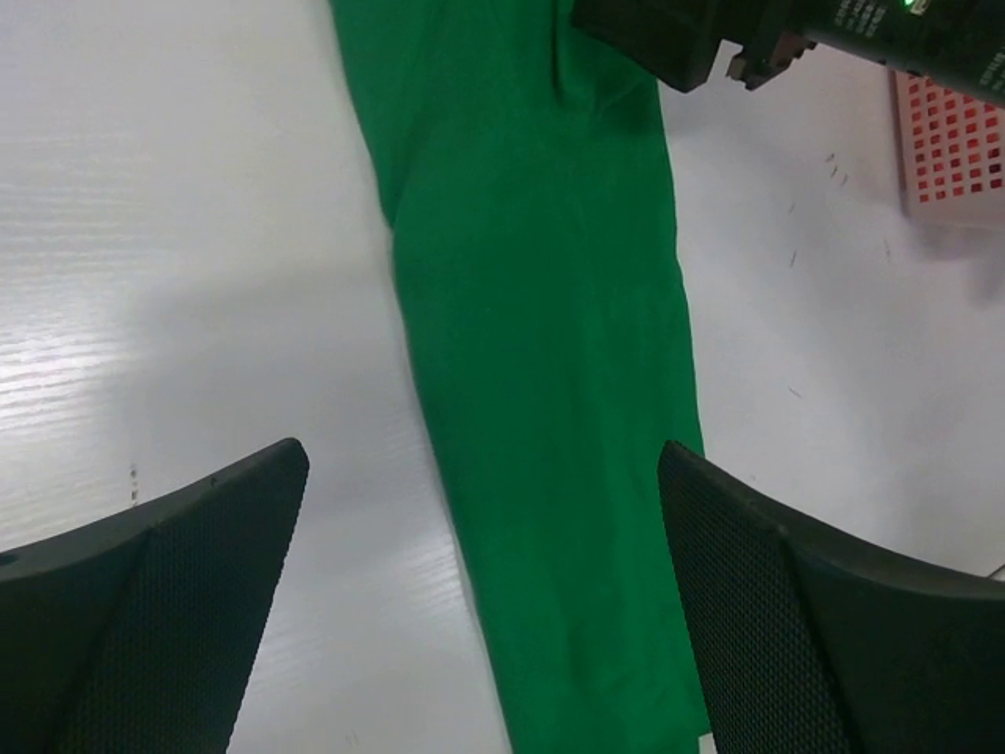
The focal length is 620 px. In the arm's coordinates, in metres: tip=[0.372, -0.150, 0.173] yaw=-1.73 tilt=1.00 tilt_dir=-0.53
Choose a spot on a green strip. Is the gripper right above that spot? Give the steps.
Green strip: at (514, 134)
Going straight down, the gripper lands at: (326, 424)
Offset right in the image ≈ 0.090 m
Offset up in the image ≈ 0.148 m
Image right, in the arm's axes = (cos(yaw), sin(yaw)) = (cos(-1.73), sin(-1.73)) = (-0.159, -0.987)
Image up, in the arm's axes = (-sin(yaw), cos(yaw)) = (0.987, -0.159)
Move = offset right · image right + offset up · image up = 0.090 · (-0.159, -0.987) + 0.148 · (0.987, -0.159) = (0.132, -0.112) m
New position = tip + move = (0.372, -0.150) + (0.132, -0.112) = (0.504, -0.262) m
Length of the move = √(0.132² + (-0.112)²) = 0.173 m
Lined up (within 0.02 m)? 0.173 ≥ 0.02, so no
